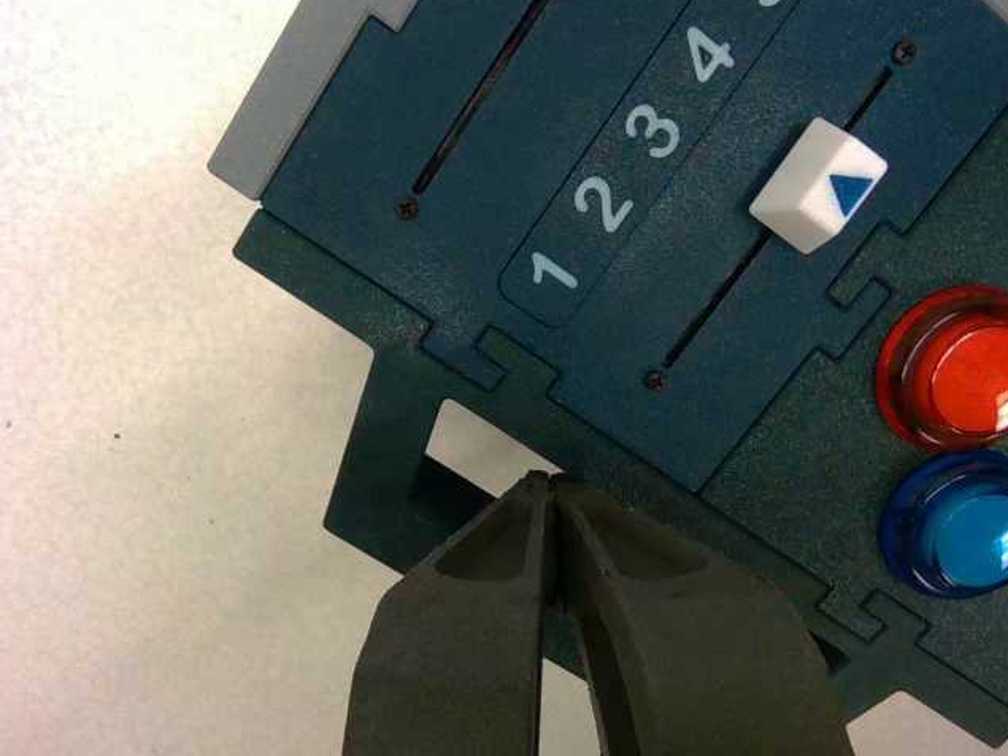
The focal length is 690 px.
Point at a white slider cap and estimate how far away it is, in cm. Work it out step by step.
Pixel: (819, 185)
Edges: (781, 160), (853, 213)
Size in pixels = sqrt((853 - 781)**2 + (213 - 160)**2) = 89 px
True size ~ 1.4 cm
Depth = focal length * true size / size in pixels = 690 * 1.4 / 89 = 10.9 cm
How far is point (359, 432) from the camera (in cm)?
12.2
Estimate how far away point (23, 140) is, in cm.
13.8
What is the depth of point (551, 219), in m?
0.115
